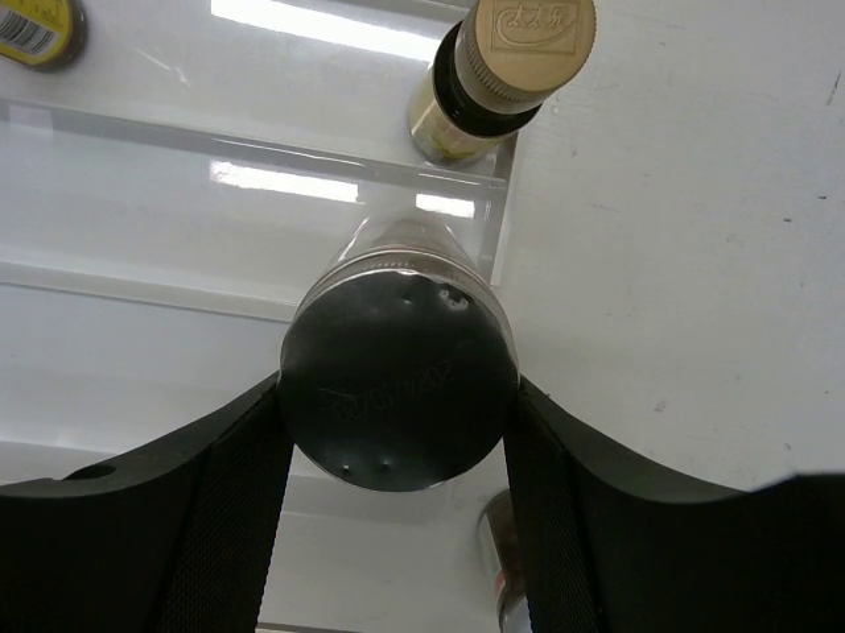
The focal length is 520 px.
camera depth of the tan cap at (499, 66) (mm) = 114
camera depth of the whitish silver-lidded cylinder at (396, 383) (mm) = 118
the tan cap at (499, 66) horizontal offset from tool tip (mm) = right: 23
